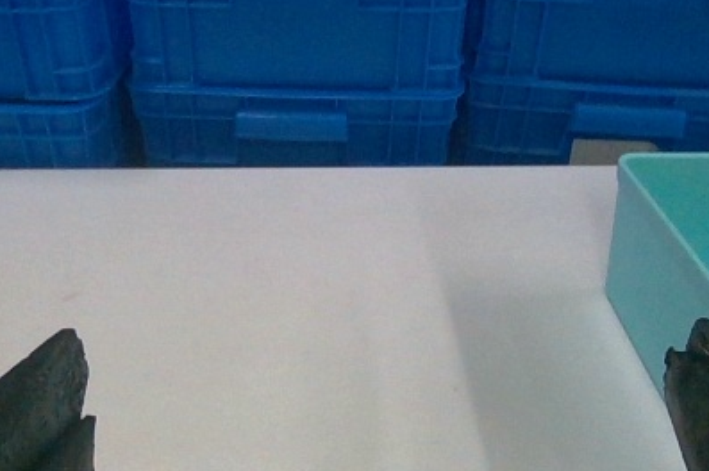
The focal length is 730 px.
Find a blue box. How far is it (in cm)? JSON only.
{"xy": [225, 127], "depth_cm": 67.1}
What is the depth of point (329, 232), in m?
0.549
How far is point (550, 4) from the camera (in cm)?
64.4
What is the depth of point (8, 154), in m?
0.633
